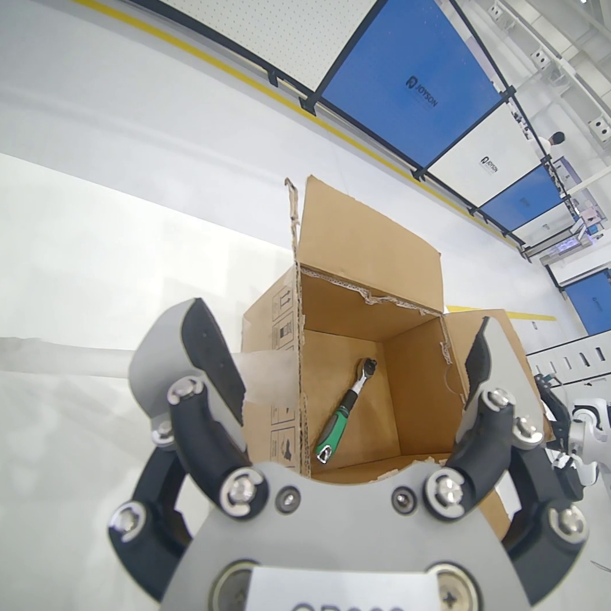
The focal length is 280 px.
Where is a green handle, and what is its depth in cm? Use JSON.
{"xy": [332, 425], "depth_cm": 41.5}
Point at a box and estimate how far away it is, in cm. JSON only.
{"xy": [369, 260], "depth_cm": 40.3}
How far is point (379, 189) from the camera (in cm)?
235.9
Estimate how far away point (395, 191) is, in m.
2.56
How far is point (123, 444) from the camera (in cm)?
27.4
